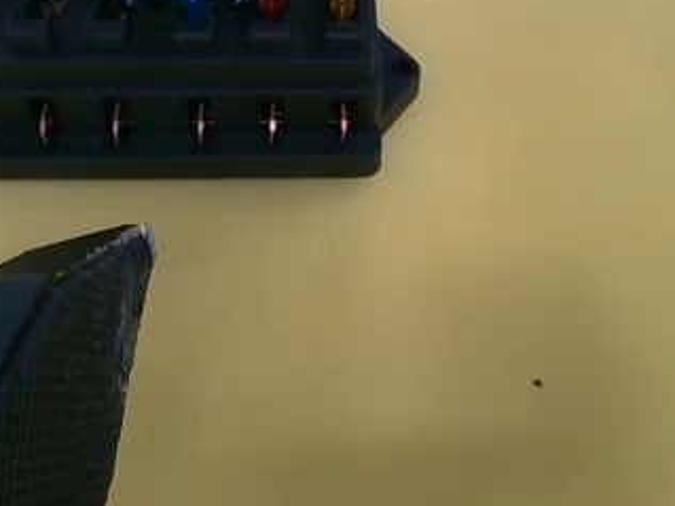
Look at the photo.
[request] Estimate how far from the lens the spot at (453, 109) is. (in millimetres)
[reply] approx. 194 millimetres
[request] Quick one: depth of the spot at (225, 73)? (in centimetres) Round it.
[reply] approx. 16 centimetres
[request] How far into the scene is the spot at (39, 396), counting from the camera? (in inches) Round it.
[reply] approx. 3 inches
